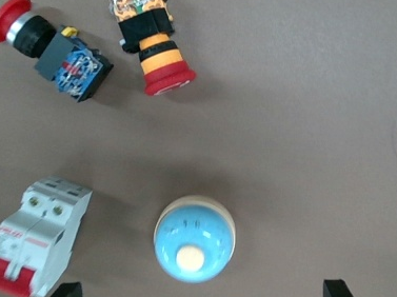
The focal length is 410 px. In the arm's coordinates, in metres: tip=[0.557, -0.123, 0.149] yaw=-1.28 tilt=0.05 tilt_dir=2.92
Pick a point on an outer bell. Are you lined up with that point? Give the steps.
Outer bell: at (194, 242)
Spot straight below the gripper: (219, 182)
Gap right in the image ≈ -0.016 m
Gap up in the image ≈ -0.033 m
Image right, in the arm's axes = (cos(yaw), sin(yaw)) = (cos(-1.28), sin(-1.28)) = (0.287, -0.958)
Image up, in the arm's axes = (-sin(yaw), cos(yaw)) = (0.958, 0.287)
Move = gap right * image right + gap up * image up = -0.016 * (0.287, -0.958) + (-0.033) * (0.958, 0.287) = (-0.036, 0.006) m
Target = tip + move = (0.557, -0.123) + (-0.036, 0.006) = (0.521, -0.117) m
Length of the move = sqrt((-0.036)^2 + 0.006^2) = 0.036 m
Lined up (within 0.02 m)? 0.036 >= 0.02, so no
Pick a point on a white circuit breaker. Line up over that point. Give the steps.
White circuit breaker: at (33, 238)
Spot straight below the gripper: (219, 182)
Gap right in the image ≈ -0.120 m
Gap up in the image ≈ -0.020 m
Image right, in the arm's axes = (cos(yaw), sin(yaw)) = (cos(-1.28), sin(-1.28)) = (0.287, -0.958)
Image up, in the arm's axes = (-sin(yaw), cos(yaw)) = (0.958, 0.287)
Move = gap right * image right + gap up * image up = -0.120 * (0.287, -0.958) + (-0.020) * (0.958, 0.287) = (-0.054, 0.109) m
Target = tip + move = (0.557, -0.123) + (-0.054, 0.109) = (0.503, -0.014) m
Length of the move = sqrt((-0.054)^2 + 0.109^2) = 0.122 m
Lined up already (within 0.02 m)? 0.122 >= 0.02, so no
